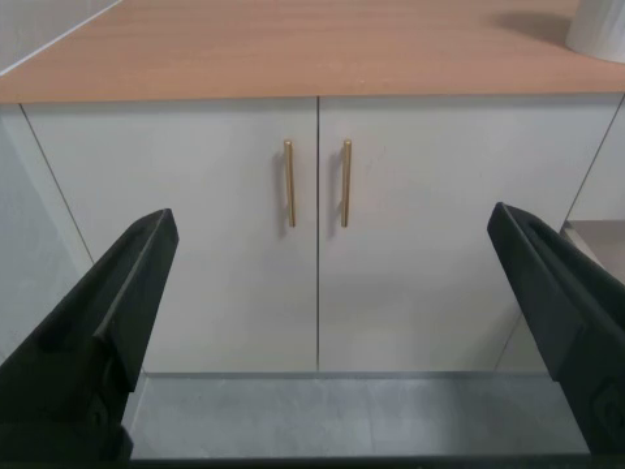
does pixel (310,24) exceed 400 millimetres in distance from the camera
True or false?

True.

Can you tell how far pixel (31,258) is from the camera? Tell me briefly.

Measured from the camera, pixel (31,258) is 640 millimetres away.

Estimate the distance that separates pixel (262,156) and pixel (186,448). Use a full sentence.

The direct distance between pixel (262,156) and pixel (186,448) works out to 733 millimetres.

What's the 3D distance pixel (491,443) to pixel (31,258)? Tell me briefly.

The distance separating pixel (491,443) and pixel (31,258) is roughly 1005 millimetres.

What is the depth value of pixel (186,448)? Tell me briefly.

The camera depth at pixel (186,448) is 962 millimetres.

